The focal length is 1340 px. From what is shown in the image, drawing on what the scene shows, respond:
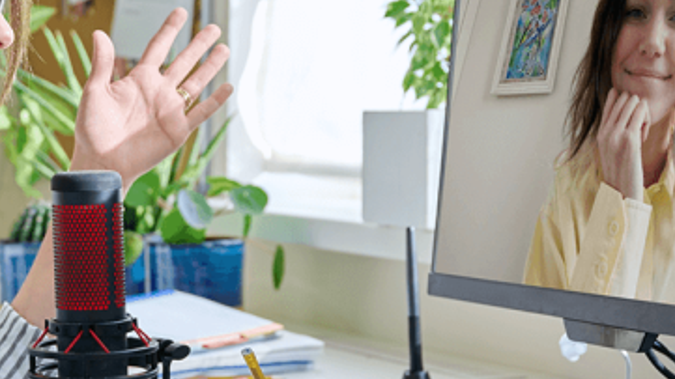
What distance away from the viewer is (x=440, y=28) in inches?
67.5

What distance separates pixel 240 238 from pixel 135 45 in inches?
20.1

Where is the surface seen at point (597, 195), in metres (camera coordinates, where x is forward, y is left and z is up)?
(1.18, -0.22, -0.01)

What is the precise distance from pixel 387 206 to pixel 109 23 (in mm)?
1099

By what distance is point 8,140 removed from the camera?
2290 millimetres

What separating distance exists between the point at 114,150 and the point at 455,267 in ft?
1.20

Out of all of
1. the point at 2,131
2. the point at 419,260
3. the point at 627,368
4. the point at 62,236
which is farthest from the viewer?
the point at 2,131

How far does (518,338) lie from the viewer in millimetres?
1724

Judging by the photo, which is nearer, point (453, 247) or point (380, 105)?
point (453, 247)

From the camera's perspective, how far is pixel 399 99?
202 cm

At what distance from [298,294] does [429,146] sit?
2.02 ft

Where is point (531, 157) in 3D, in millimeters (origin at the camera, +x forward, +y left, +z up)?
(1259, -177, 29)

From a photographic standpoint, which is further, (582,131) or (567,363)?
(567,363)

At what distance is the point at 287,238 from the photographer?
206 centimetres

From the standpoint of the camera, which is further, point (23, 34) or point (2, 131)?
point (2, 131)

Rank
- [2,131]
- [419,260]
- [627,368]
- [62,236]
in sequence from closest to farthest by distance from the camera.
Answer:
[62,236]
[627,368]
[419,260]
[2,131]

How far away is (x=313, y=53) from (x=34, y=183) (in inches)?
24.2

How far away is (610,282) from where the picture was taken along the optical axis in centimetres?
117

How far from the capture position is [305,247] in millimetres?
2114

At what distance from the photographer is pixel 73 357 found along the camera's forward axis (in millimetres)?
977

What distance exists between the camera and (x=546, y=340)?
5.51 ft

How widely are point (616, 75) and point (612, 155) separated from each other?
0.22ft

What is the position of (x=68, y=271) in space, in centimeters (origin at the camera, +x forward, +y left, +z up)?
(97, 20, -6)
